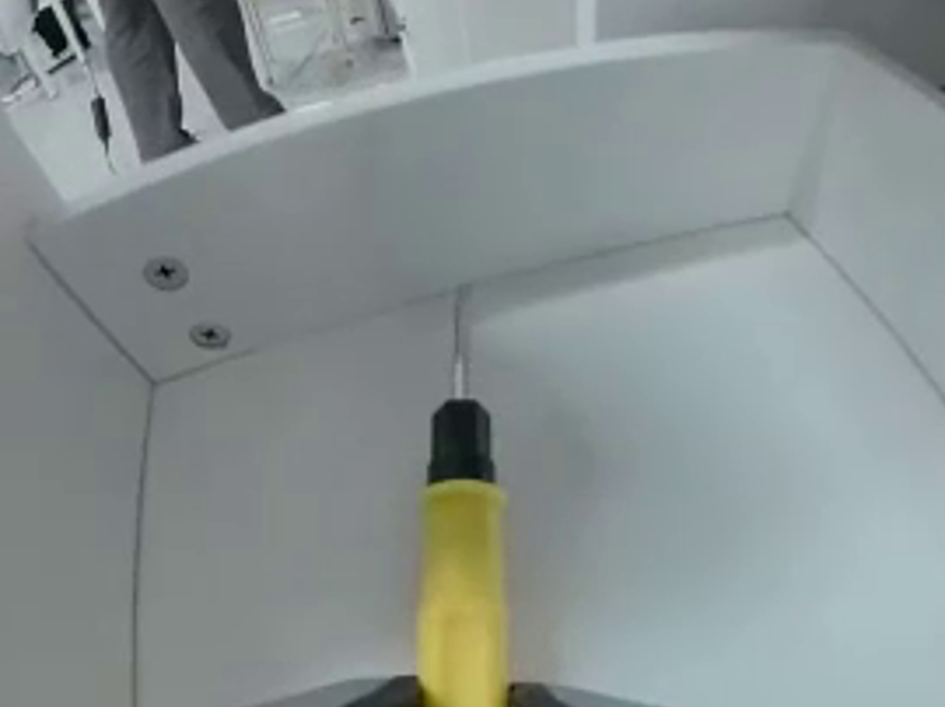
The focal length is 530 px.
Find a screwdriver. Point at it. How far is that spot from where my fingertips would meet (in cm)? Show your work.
Where the fingertips would meet: at (441, 679), depth ≈ 10.7 cm
Screwdriver: at (460, 666), depth ≈ 10.5 cm
Forward = object depth - fingertip depth = 10.5 - 10.7 = -0.2 cm
Right of the fingertips ≈ 0.4 cm
Down from the fingertips ≈ -0.4 cm
Straight-line distance = sqrt(forward^2 + right^2 + down^2) = sqrt((-0.2)^2 + 0.4^2 + (-0.4)^2) = 0.6 cm
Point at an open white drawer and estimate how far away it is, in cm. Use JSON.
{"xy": [768, 456], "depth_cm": 15.3}
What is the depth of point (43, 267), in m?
0.133
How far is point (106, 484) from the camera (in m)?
0.150
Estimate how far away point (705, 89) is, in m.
0.148
